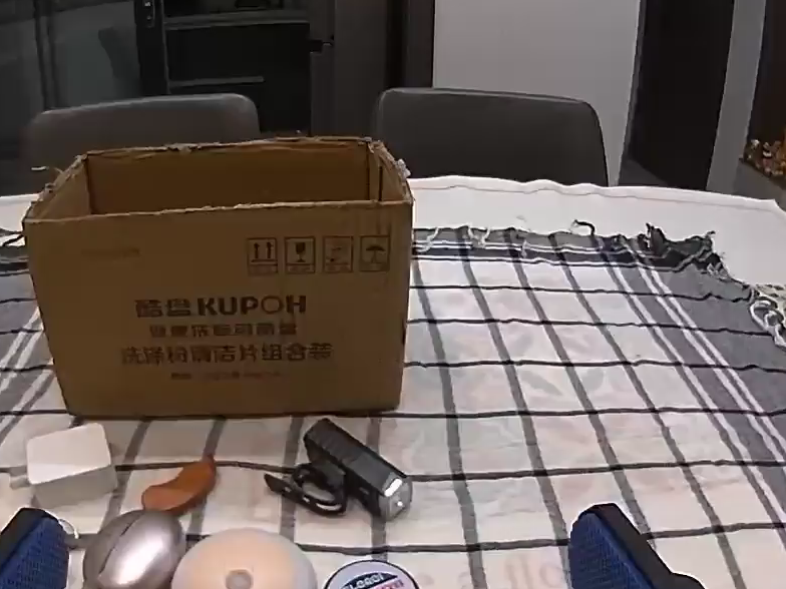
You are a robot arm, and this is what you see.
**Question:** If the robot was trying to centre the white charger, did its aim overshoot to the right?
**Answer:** yes

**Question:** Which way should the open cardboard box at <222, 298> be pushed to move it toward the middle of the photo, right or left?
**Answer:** right

